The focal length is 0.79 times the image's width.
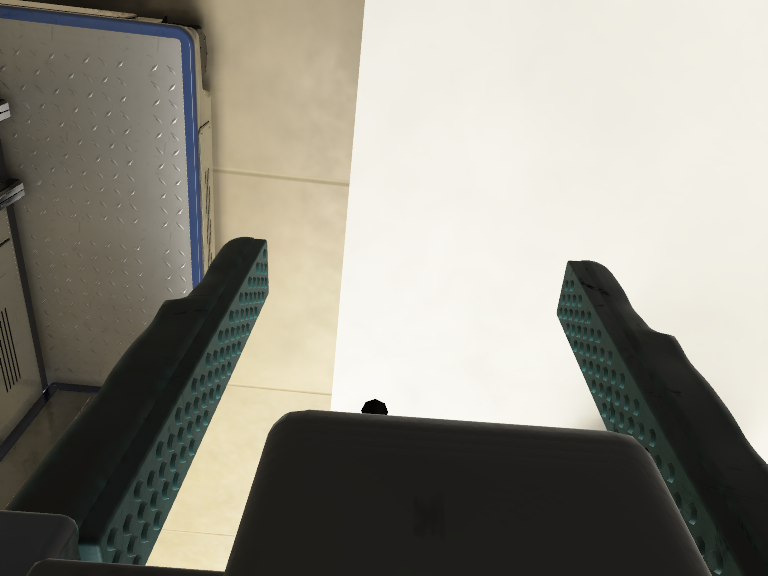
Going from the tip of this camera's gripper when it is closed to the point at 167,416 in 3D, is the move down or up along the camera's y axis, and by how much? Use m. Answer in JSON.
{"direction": "down", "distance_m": 0.024}

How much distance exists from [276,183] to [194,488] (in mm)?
931

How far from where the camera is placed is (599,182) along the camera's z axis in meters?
0.375

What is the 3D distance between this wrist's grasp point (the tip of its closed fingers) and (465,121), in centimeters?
21.7

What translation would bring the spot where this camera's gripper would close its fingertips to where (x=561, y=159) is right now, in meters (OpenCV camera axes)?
(0.099, -0.075, 0.200)

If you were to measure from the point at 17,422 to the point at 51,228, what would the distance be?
15.46 inches

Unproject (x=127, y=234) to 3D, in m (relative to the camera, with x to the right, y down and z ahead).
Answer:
(-0.484, -0.101, 1.153)

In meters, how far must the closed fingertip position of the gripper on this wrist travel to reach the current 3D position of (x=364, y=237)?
0.230

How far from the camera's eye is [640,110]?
35.4 centimetres

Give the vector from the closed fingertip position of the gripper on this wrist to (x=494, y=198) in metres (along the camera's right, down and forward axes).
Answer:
(0.061, -0.053, 0.213)

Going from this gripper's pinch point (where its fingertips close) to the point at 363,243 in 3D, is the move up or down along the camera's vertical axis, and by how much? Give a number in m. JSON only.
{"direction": "up", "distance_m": 0.026}

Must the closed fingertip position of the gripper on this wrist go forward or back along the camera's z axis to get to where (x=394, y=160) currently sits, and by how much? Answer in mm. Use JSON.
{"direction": "forward", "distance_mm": 203}

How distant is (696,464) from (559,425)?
1.278 feet

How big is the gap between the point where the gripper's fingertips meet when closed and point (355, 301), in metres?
0.252

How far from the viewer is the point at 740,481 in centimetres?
9.1

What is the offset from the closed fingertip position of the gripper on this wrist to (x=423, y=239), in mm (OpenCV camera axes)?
(17, -28, 227)

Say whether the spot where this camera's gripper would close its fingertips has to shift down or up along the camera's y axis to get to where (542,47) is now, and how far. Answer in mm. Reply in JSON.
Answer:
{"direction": "up", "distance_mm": 130}

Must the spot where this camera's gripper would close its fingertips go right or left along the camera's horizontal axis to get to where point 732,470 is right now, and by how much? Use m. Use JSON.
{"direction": "right", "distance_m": 0.044}

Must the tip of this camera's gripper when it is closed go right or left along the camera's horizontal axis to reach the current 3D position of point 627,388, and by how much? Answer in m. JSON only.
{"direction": "right", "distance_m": 0.039}

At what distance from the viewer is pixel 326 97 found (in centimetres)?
118.2
